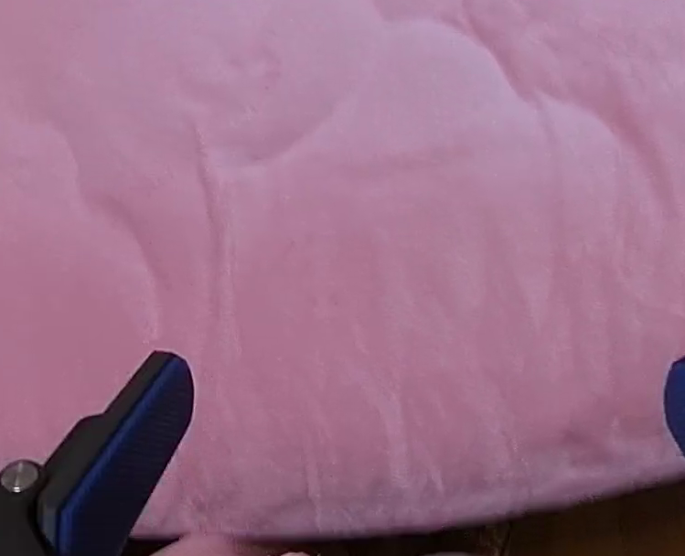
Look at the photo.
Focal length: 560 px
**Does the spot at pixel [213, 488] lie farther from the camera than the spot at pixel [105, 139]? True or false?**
False.

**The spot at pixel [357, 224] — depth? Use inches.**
18.4 in or so.

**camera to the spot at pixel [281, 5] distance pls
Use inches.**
Its depth is about 21.9 in.

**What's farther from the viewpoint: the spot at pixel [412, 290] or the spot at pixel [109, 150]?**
It's the spot at pixel [109, 150].

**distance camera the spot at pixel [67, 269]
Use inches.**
About 20.9 in.

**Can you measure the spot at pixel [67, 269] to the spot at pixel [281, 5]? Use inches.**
14.1 in or so.

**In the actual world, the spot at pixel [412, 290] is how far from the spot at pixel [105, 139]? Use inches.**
I'd say 14.6 in.

